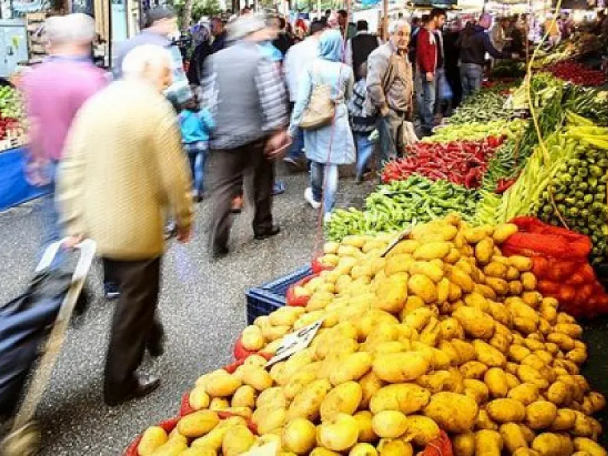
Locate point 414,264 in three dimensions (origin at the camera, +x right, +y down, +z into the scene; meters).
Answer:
(0.45, 0.15, 2.93)

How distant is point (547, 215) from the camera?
455 centimetres

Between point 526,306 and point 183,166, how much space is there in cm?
179

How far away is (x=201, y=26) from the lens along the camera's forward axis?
1403cm

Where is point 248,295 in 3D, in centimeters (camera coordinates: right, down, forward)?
(-31, 37, 395)

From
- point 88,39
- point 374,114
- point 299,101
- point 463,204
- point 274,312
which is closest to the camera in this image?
point 274,312

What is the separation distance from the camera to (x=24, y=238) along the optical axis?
6.85m

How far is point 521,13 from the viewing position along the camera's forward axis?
19795 mm

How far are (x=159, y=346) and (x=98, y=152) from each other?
55.1 inches

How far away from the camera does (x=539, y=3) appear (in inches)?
664

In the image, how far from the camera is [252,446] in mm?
2138

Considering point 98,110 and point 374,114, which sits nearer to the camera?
point 98,110

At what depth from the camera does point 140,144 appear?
3401 millimetres

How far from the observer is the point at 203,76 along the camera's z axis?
11384 mm

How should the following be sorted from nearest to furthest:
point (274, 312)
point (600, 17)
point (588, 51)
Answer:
point (274, 312)
point (588, 51)
point (600, 17)

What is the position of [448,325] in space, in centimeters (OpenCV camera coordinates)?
(54, 36, 270)

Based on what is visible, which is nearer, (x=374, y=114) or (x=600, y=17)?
(x=374, y=114)

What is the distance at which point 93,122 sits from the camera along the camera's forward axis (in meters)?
3.40

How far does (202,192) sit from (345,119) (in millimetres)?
1980

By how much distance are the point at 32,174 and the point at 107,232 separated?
1743 mm

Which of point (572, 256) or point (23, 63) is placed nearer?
point (572, 256)

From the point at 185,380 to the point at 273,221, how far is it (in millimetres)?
3457

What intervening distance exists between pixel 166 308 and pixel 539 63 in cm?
554
